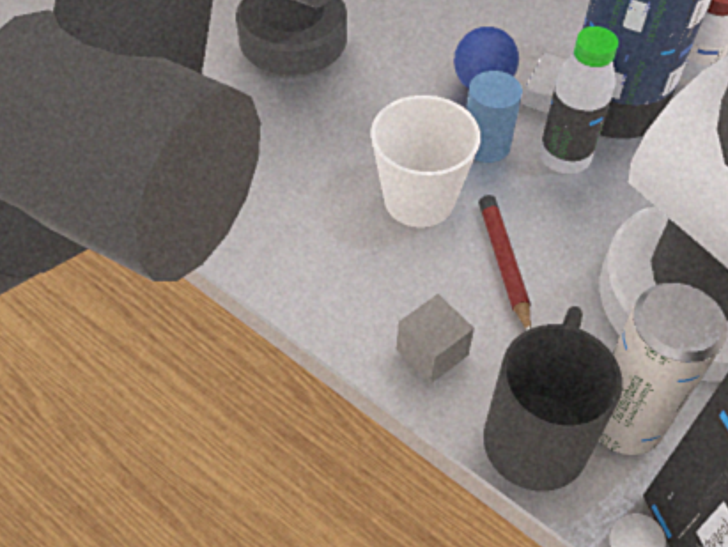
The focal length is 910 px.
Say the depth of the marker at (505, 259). Along the camera's viewing axis, the marker at (505, 259) is 27.0 inches out.
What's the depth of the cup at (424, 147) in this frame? Looking through the camera, the cup at (424, 147) is about 28.7 inches away.
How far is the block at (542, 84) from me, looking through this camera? The camera sees the block at (542, 84) at a depth of 30.9 inches.
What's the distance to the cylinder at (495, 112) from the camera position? The cylinder at (495, 112) appears at a camera distance of 28.1 inches.
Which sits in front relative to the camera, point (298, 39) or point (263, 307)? Of point (298, 39) and point (263, 307), the camera is closer to point (263, 307).
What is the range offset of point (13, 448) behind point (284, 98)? From the camera, point (13, 448) is more distant than point (284, 98) by 23.0 inches.
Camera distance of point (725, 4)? By my estimate, point (725, 4) is 28.7 inches from the camera.
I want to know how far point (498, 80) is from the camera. The distance from the camera to point (498, 80) is 28.6 inches.
